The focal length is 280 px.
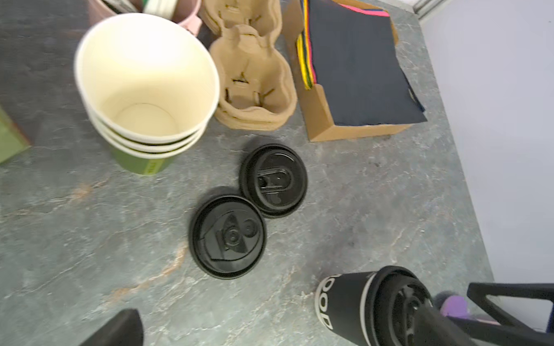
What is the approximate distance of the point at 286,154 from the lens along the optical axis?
350 mm

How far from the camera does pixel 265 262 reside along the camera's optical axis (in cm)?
34.5

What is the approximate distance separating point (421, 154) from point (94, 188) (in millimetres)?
543

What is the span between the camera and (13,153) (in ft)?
0.811

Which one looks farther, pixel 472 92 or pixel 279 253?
pixel 472 92

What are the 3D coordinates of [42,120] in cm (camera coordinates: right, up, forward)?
(-23.3, 4.9, 26.9)

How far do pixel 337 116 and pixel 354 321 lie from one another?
241 millimetres

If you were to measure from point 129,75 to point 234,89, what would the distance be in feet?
0.502

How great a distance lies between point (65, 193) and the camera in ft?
0.867

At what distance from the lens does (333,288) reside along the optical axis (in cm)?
33.1

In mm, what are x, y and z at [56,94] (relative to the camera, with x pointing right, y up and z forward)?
(-227, 75, 279)

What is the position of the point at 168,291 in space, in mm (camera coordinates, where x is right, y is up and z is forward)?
(-112, -115, 287)

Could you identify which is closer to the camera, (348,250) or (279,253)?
(279,253)

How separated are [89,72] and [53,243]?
166mm

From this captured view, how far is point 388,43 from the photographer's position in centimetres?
49.5

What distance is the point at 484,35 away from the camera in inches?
23.56

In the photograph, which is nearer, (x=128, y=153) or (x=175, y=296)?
(x=128, y=153)

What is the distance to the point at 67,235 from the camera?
0.258m

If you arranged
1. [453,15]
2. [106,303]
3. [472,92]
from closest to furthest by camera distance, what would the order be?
1. [106,303]
2. [472,92]
3. [453,15]

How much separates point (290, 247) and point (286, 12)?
0.337 m

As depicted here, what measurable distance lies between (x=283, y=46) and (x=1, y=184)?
0.383 meters

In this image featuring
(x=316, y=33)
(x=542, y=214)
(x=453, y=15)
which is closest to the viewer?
(x=316, y=33)

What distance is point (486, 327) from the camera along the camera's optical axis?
0.203m
